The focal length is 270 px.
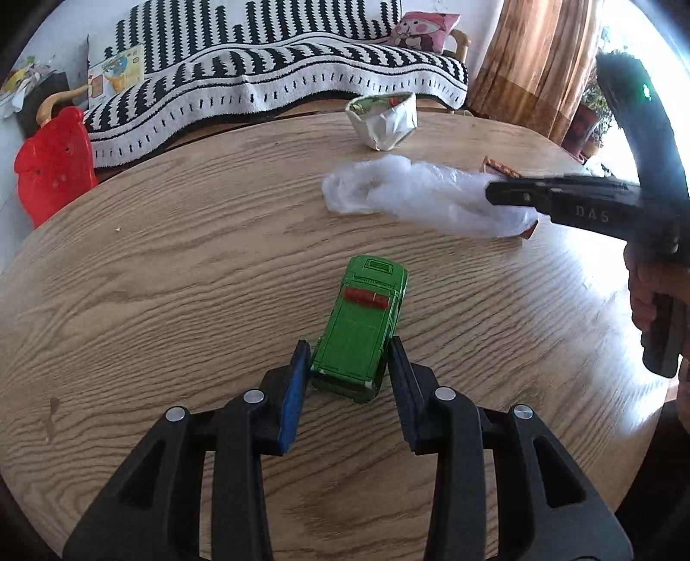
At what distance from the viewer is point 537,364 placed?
0.132 m

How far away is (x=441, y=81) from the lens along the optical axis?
0.766m

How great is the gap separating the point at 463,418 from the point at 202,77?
85.4cm

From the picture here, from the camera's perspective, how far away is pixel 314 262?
6.48 inches

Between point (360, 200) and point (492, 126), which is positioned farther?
point (492, 126)

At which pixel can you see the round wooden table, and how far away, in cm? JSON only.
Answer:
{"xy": [172, 267], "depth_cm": 15.4}

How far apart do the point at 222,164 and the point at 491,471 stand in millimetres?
318

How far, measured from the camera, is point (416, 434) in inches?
2.66

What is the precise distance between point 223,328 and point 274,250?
6.1 cm

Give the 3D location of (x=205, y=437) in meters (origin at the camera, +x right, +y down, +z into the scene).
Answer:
(-0.043, 0.048, 0.062)

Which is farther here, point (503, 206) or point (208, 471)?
point (503, 206)

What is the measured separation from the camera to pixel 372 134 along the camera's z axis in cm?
21.6

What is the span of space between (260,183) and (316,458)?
8.06 inches

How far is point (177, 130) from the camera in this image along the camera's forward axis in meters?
0.556

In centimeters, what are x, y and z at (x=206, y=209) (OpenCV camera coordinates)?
(-11.2, -5.7, 18.8)

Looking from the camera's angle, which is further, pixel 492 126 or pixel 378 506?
pixel 492 126

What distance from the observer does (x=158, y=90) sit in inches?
17.90

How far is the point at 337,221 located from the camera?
187 mm
